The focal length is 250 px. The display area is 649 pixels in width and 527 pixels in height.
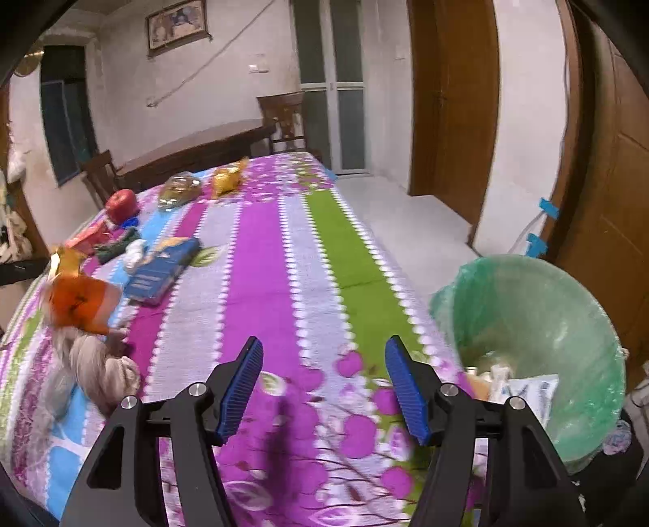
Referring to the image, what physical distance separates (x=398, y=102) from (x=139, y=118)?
246.4cm

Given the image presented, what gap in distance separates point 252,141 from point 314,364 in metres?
1.365

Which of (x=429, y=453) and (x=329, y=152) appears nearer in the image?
(x=429, y=453)

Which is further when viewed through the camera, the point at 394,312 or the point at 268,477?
the point at 394,312

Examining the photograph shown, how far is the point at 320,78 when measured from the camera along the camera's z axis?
6.064 ft

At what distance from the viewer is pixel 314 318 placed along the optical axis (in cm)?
16.8

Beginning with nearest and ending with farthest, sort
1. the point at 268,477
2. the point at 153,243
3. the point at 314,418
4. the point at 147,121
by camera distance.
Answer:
the point at 268,477, the point at 314,418, the point at 153,243, the point at 147,121

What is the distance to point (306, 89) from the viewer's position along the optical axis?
1901 millimetres

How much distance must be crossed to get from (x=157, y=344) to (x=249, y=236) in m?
0.152

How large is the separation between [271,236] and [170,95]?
2450 millimetres

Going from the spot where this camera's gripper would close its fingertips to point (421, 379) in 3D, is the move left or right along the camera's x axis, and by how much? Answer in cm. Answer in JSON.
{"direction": "right", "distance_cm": 3.4}

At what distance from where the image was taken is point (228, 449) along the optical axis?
101mm

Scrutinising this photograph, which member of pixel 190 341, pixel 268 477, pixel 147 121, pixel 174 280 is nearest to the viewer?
pixel 268 477

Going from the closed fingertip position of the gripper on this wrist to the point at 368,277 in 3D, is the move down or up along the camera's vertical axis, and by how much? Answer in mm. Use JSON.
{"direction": "up", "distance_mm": 34}

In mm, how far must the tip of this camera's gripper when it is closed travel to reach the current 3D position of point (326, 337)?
26

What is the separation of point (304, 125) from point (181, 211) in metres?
2.154

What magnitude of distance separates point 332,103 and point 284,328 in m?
2.570

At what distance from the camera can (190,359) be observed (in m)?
0.146

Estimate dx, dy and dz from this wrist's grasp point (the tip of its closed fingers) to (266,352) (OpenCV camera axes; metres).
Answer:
(-0.038, 0.013, 0.021)

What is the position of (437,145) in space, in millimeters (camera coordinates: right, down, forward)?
(997, -1132, 1802)

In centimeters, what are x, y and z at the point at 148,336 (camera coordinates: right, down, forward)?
(-14.4, 5.1, 16.1)

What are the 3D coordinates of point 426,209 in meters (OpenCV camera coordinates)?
(0.860, -0.548, 1.908)

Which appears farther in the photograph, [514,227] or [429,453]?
[514,227]

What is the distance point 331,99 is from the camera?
2.022 meters

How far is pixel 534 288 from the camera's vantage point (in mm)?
241

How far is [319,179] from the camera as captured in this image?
385 millimetres

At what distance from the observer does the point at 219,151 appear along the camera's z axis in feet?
3.485
